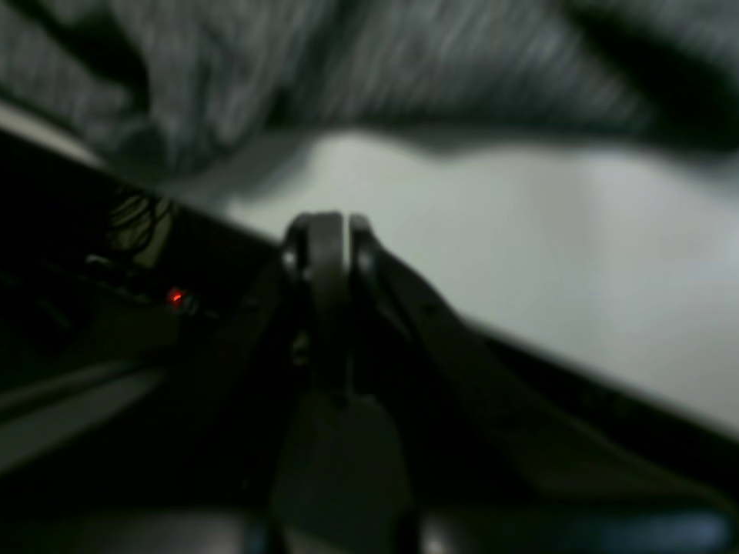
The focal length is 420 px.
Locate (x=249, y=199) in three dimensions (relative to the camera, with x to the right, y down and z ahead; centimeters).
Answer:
(-3.8, -2.4, 13.0)

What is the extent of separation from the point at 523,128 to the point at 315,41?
7.1 centimetres

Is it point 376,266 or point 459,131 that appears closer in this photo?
point 376,266

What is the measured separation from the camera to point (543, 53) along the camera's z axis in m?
0.135

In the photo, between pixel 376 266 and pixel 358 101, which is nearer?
pixel 376 266

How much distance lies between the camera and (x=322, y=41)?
0.435 ft

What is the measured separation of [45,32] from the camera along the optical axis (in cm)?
12.8

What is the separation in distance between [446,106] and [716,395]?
4.84 inches

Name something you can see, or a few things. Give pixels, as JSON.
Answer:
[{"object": "red light", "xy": [176, 296]}]

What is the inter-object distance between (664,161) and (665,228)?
0.021 meters

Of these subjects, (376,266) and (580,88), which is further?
(580,88)

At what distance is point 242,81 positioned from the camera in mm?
129

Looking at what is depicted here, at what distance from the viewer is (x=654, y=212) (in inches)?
5.44

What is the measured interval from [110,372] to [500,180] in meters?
0.229

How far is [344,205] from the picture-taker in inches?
5.17

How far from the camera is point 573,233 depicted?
0.136 meters

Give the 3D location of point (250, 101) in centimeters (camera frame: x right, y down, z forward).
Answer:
(-3.7, -5.4, 12.9)

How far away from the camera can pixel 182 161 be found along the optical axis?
12.6 centimetres
